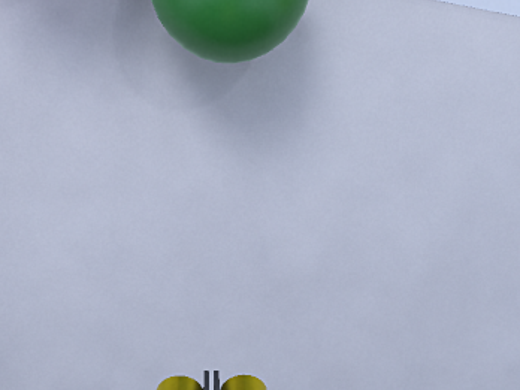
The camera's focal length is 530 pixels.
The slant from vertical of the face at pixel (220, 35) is 49°.
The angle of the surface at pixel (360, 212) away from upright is 90°.
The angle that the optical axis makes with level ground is 66°.
